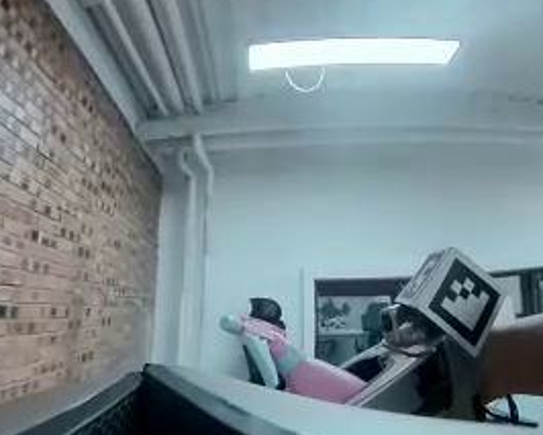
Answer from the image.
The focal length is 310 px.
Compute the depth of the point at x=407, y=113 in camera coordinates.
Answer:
8 feet
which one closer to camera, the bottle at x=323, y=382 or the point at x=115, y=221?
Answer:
the bottle at x=323, y=382
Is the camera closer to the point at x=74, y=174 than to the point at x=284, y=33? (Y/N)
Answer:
Y
